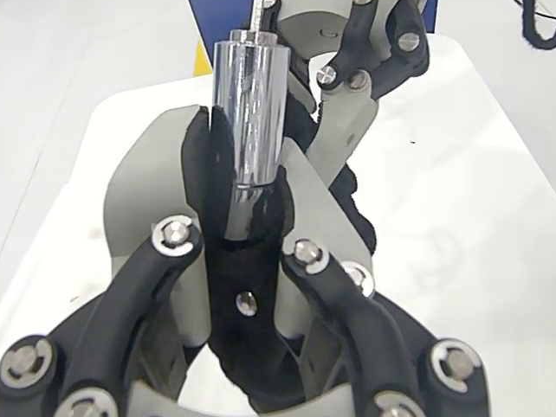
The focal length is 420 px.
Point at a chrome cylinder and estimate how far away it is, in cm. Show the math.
Location: (250, 65)
Opposite edges: (246, 237), (252, 32)
Size in the image = √((252 - 246)² + (237 - 32)²) = 205 px
True size ≈ 5.3 cm
Distance from the camera = focal length × true size / size in the image = 420 × 5.3 / 205 = 10.9 cm
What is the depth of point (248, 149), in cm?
10.7
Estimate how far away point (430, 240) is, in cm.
42.7
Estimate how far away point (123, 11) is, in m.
2.246
